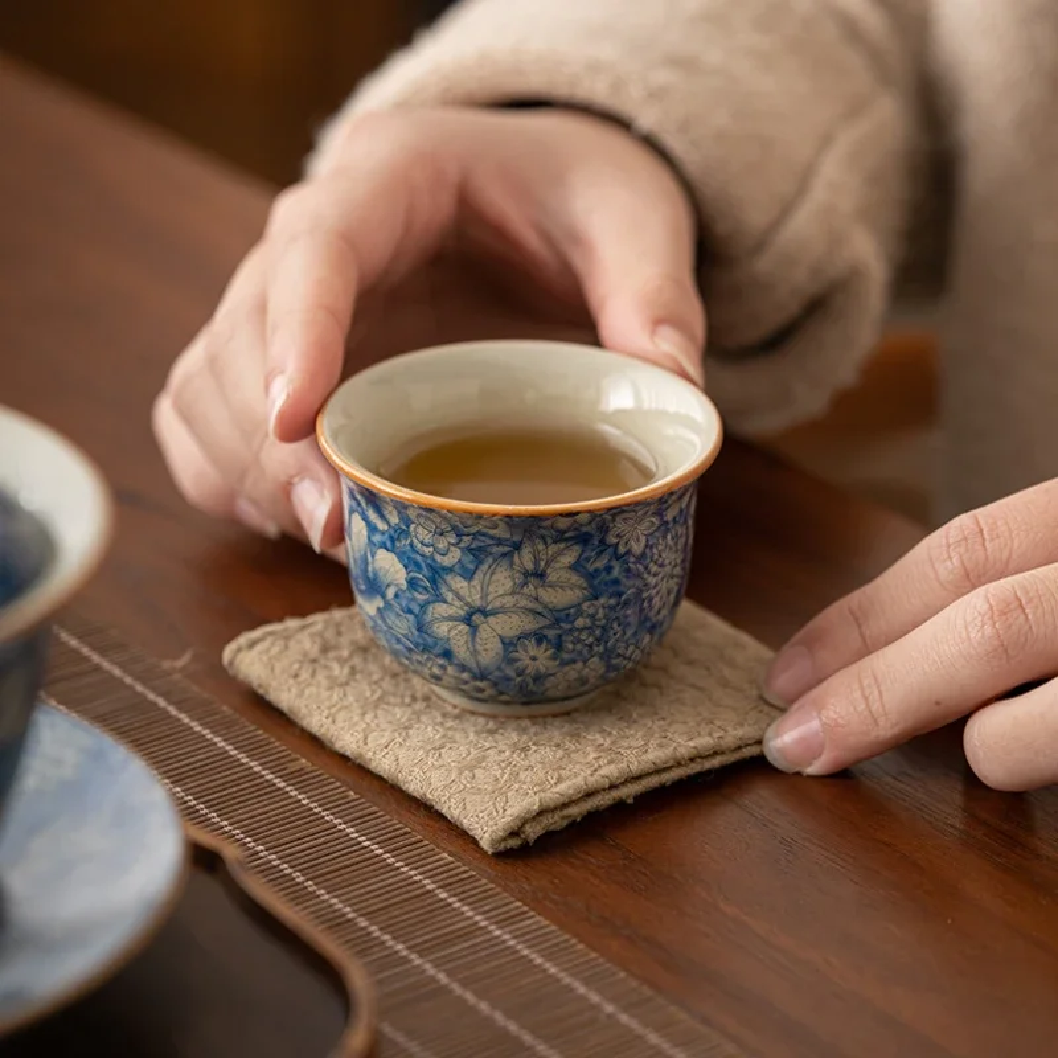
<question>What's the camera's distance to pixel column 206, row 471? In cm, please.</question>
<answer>It's 49.9 centimetres away.</answer>
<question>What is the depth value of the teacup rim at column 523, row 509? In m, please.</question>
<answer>0.403 metres or so.</answer>
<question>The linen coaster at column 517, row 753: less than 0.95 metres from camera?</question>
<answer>yep</answer>
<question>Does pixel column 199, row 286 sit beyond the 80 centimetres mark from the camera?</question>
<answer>nope</answer>
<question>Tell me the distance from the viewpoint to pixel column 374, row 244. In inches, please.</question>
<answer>Maybe 19.8 inches.</answer>
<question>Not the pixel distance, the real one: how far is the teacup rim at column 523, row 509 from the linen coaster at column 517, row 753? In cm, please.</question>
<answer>That's roughly 4.6 centimetres.</answer>
